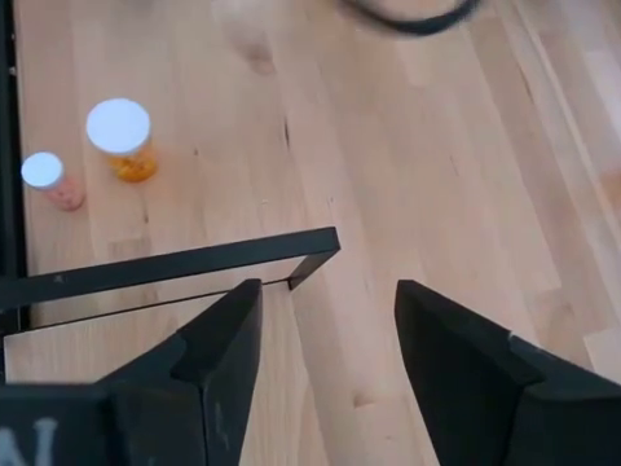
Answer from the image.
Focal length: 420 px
The white cap at pixel (117,118) has a width of 44 mm.
The estimated depth of the bottle at pixel (44,176) from the camera is 298 mm.
